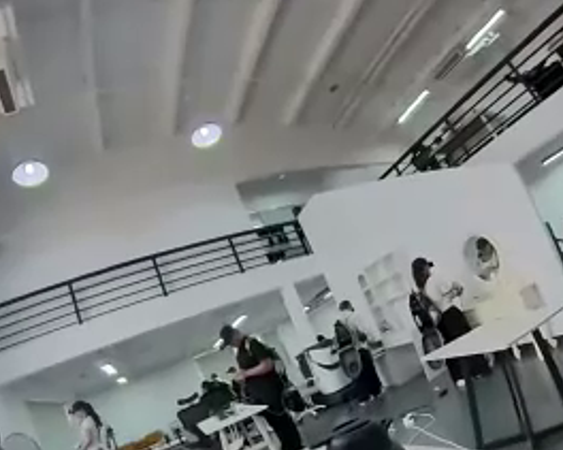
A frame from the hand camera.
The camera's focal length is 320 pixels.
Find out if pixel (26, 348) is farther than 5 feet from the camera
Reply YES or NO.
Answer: YES.
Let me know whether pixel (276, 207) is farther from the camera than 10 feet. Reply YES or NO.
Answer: YES.
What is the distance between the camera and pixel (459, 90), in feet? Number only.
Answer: 25.2
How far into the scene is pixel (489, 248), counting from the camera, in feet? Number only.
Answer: 11.3
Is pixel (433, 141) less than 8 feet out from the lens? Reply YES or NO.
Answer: NO.
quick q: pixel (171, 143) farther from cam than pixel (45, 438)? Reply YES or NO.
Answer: YES.
